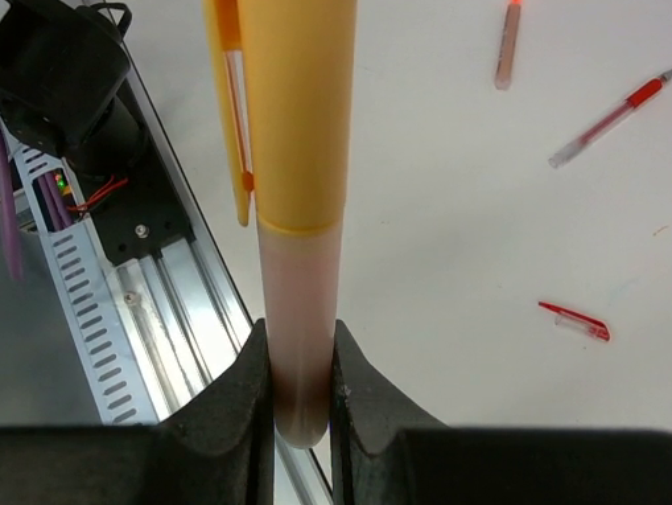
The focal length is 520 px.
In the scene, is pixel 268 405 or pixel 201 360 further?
pixel 201 360

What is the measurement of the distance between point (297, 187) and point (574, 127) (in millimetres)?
406

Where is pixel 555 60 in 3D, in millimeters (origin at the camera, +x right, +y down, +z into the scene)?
(183, -161, 441)

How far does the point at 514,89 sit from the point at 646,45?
0.383ft

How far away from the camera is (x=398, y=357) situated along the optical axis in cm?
37.3

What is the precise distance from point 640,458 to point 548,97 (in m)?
0.447

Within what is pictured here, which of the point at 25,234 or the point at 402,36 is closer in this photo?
the point at 25,234

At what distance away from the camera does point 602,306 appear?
0.378m

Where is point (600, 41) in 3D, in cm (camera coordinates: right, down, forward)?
(22.1, -17.7, 44.4)

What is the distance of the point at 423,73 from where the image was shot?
0.443 meters

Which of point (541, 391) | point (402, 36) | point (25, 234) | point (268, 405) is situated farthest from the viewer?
point (402, 36)

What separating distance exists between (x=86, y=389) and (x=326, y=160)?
37.2 centimetres

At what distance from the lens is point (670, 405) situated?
0.357 meters

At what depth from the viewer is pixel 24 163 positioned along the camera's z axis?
0.434 metres

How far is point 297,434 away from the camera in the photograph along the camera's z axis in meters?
0.120

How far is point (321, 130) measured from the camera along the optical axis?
0.235 ft

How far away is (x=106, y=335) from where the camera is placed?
0.385 metres

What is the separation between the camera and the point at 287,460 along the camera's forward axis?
354mm

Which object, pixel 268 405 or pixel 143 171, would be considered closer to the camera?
pixel 268 405

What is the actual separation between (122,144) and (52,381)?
18.8 centimetres

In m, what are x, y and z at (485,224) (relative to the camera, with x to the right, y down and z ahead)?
(0.113, -0.022, 0.400)

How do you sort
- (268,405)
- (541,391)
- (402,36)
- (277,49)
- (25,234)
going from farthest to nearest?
1. (402,36)
2. (25,234)
3. (541,391)
4. (268,405)
5. (277,49)

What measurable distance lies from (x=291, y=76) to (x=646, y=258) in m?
0.397
